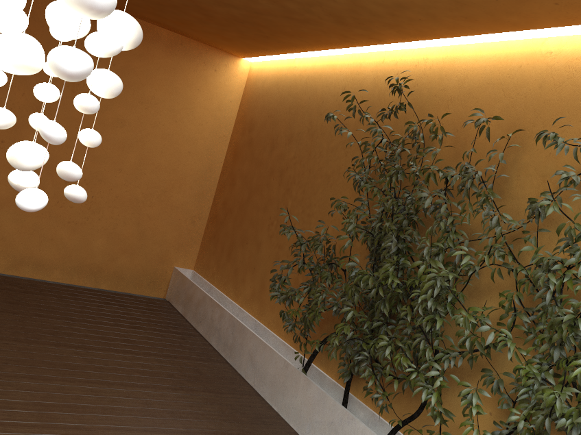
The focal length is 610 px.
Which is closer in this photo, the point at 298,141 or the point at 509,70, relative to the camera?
the point at 509,70

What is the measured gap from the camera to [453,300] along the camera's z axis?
3.52m

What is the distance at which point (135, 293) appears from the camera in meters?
7.05

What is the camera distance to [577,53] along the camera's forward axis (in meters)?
3.43

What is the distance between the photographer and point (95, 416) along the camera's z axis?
3798 mm

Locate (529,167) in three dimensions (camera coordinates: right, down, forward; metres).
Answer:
(1.38, -0.29, 3.55)

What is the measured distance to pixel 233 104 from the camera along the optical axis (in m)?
7.19

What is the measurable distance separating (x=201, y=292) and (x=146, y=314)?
61 centimetres

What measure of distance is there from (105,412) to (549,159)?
3107 mm

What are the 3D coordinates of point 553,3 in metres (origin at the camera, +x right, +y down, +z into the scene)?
(1.34, -1.09, 3.11)

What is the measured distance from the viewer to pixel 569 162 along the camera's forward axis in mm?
3339

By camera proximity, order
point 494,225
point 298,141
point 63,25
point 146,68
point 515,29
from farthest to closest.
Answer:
point 146,68
point 298,141
point 515,29
point 494,225
point 63,25

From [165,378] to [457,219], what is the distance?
102 inches

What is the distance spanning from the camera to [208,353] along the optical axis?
5655 millimetres

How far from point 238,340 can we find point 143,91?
298cm

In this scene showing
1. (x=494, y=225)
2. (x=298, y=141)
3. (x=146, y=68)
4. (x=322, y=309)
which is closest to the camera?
(x=494, y=225)

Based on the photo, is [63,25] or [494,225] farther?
[494,225]

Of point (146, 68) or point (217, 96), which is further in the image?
point (217, 96)

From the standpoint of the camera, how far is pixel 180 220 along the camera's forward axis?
281 inches

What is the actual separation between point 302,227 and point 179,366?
1.60m

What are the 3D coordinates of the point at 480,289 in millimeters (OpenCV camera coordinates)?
(1129, 427, 3668)

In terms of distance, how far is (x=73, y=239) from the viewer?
260 inches

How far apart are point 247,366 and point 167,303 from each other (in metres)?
2.06
